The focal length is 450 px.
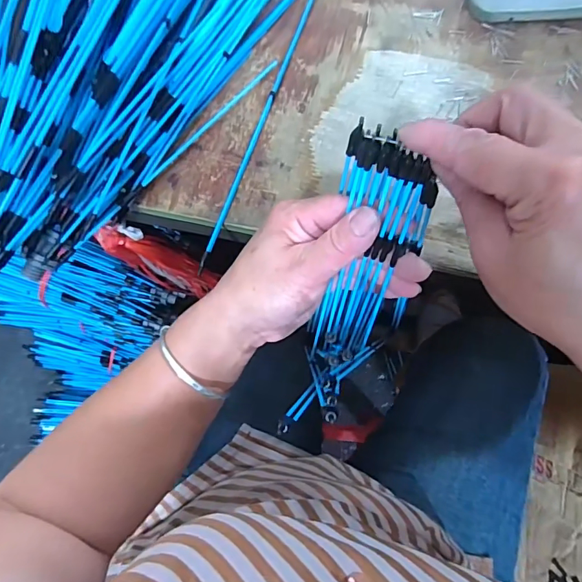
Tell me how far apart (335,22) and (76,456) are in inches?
14.08

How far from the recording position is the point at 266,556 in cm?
20.4

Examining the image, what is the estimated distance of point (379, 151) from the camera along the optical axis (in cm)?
21.0

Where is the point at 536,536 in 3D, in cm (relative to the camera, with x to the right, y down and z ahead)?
(35.9, 35.9, 63.2)

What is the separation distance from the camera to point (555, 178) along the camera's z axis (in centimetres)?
14.9

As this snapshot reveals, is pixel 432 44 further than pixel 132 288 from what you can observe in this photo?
No

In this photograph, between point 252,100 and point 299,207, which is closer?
point 299,207

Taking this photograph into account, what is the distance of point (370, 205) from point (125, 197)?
185mm

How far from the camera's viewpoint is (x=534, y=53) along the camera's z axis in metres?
0.339

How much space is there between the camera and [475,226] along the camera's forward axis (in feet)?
0.614

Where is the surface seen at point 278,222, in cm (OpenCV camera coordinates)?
(-0.6, -3.8, 25.7)

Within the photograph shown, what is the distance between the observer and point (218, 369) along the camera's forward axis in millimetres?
281

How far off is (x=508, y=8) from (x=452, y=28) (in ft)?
0.136

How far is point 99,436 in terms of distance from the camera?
0.275 m

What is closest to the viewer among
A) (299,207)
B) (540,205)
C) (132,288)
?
(540,205)

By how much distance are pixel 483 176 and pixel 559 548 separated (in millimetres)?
634

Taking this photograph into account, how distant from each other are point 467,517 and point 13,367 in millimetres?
1234

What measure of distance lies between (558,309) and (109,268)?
65.5 cm

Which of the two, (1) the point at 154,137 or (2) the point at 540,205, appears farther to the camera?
(1) the point at 154,137

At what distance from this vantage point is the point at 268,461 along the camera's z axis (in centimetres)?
43.6

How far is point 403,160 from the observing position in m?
0.209

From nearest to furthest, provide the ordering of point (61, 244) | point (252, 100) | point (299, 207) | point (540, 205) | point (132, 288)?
1. point (540, 205)
2. point (299, 207)
3. point (61, 244)
4. point (252, 100)
5. point (132, 288)

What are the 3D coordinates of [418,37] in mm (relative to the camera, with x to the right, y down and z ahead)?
(99, -196, 349)
